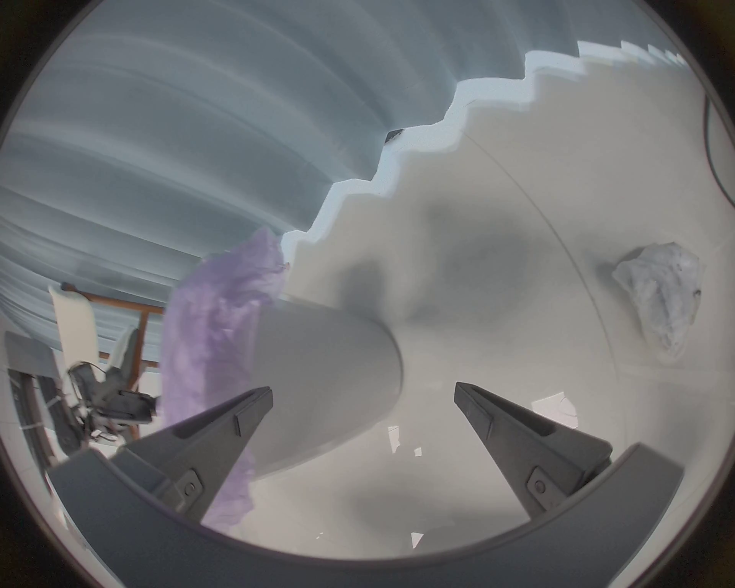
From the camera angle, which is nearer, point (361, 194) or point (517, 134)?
point (517, 134)

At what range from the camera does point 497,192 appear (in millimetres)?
222

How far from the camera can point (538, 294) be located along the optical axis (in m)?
0.176

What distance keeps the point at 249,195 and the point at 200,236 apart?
191 millimetres

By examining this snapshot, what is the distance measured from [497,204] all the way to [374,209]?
0.218 m

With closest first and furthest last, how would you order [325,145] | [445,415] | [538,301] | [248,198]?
[538,301] < [445,415] < [325,145] < [248,198]

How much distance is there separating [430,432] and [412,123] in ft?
1.695

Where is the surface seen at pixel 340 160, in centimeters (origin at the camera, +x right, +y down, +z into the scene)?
(-5.0, -25.5, 33.7)

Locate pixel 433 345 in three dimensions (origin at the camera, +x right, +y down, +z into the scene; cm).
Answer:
(8.7, 6.7, 24.9)

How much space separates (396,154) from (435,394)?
446 millimetres

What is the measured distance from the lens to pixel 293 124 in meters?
0.264

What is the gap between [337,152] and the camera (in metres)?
0.316

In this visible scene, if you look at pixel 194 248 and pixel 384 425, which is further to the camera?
pixel 194 248

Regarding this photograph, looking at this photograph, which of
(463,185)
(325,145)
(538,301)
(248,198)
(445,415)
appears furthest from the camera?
(248,198)

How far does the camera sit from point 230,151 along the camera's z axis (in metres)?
0.290

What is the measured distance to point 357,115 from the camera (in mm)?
280

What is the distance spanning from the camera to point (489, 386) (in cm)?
19.1

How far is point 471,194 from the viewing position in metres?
0.247

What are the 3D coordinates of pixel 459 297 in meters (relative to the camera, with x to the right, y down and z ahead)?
(0.118, 0.004, 0.239)

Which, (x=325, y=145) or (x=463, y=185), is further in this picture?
(x=325, y=145)

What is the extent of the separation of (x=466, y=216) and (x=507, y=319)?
0.147 metres

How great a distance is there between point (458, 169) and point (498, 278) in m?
0.184

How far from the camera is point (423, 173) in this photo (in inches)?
12.17
